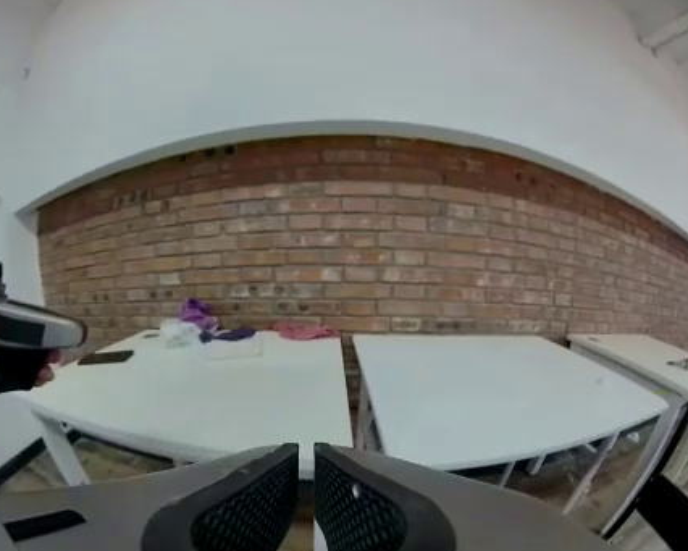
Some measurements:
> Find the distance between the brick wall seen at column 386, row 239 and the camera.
846 millimetres.
